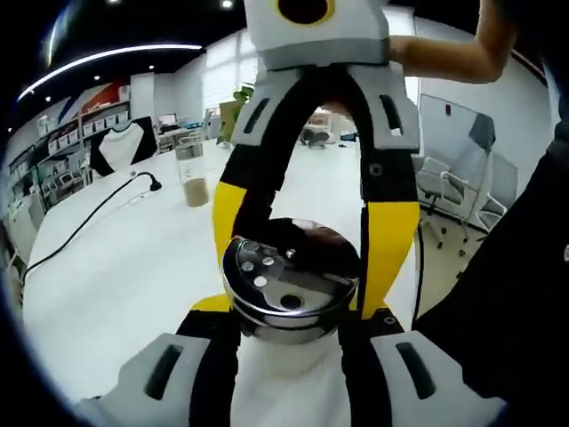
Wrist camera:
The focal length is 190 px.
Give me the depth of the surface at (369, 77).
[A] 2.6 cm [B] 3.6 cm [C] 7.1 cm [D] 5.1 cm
[C]
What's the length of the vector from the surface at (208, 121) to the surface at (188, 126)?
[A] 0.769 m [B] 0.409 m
[A]
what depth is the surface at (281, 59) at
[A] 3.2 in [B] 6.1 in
[A]
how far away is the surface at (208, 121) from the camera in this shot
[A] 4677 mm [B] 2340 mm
[B]
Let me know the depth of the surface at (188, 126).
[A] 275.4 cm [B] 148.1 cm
[A]
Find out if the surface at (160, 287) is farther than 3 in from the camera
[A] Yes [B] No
[A]
